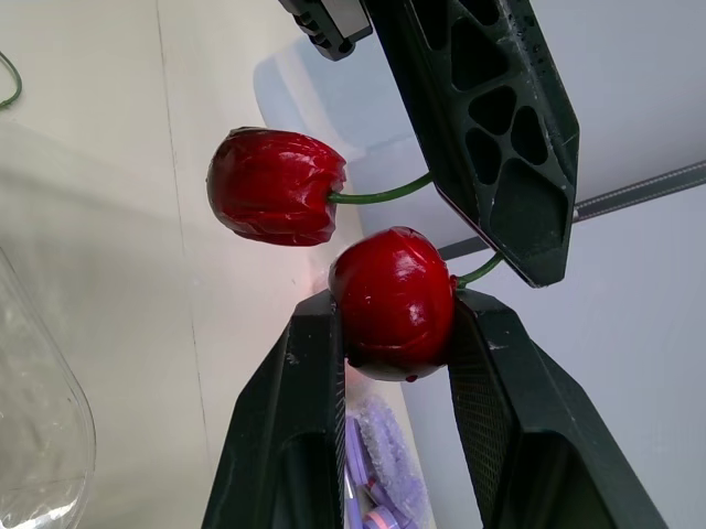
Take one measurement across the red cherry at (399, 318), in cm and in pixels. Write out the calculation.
True span ≈ 2.9 cm
Endpoints: (377, 234), (415, 378)
Span in the image = sqrt((415 - 377)^2 + (378 - 234)^2) = 149 px
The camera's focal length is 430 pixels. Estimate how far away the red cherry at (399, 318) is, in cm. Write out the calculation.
Depth = focal length * true span / span in the image = 430 * 2.9 / 149 = 8.4 cm
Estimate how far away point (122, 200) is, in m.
0.277
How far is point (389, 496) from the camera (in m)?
0.410
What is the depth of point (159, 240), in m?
0.296
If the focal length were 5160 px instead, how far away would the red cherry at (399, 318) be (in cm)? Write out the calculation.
Depth = focal length * true span / span in the image = 5160 * 2.9 / 149 = 100.4 cm
